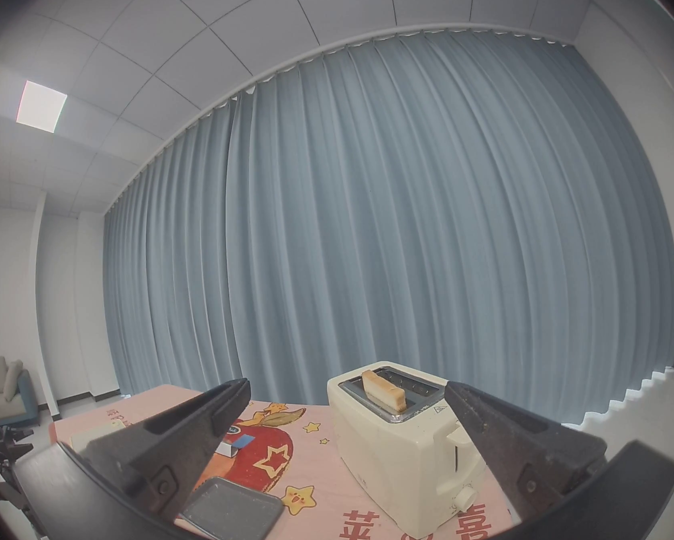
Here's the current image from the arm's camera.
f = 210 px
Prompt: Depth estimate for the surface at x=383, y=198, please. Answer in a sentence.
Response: From the viewpoint of this photo, the surface at x=383, y=198 is 1.00 m away.

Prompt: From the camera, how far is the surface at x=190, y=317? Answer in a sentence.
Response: From where the picture was taken, the surface at x=190, y=317 is about 1.43 m away.

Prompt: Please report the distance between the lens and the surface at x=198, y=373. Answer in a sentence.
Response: Measured from the camera, the surface at x=198, y=373 is 1.38 m away.

